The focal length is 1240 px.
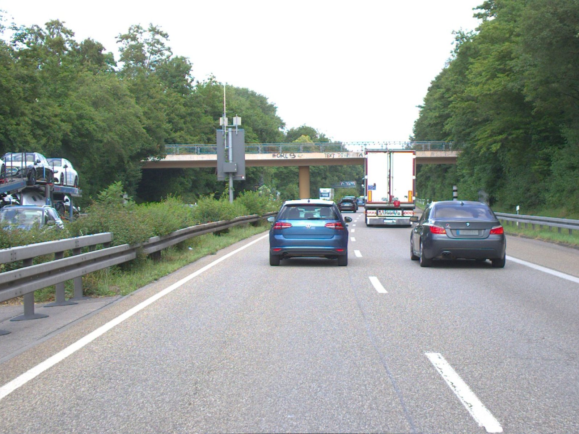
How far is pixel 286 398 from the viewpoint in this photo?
973 cm

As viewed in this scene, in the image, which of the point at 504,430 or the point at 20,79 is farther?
the point at 20,79

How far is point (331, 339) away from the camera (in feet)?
45.6

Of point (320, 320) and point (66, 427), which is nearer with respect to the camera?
point (66, 427)

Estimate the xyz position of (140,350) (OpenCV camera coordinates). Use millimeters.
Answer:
(-1530, 1368, 12803)

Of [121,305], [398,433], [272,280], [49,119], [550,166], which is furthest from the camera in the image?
[49,119]

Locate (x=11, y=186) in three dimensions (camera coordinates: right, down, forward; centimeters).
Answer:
(-1048, -116, 4684)

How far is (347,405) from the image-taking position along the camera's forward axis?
30.5 ft

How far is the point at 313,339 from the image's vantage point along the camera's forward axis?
13893 mm

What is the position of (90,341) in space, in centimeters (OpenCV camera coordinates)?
(-218, 136, 1366)

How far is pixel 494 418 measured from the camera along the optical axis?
8842 millimetres

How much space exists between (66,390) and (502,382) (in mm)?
3660

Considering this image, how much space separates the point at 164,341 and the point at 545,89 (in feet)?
149

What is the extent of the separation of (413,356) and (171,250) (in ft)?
47.9

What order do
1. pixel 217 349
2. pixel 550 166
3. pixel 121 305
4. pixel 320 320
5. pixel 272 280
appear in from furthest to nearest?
pixel 550 166 → pixel 272 280 → pixel 121 305 → pixel 320 320 → pixel 217 349

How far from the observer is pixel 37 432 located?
27.2 feet

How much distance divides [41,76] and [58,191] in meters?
16.9

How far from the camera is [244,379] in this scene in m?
10.7

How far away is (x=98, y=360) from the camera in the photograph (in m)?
12.0

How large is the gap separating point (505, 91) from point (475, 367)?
5493cm

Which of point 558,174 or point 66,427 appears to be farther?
point 558,174

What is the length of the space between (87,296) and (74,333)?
16.4 ft

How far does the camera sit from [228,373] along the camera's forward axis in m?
11.1
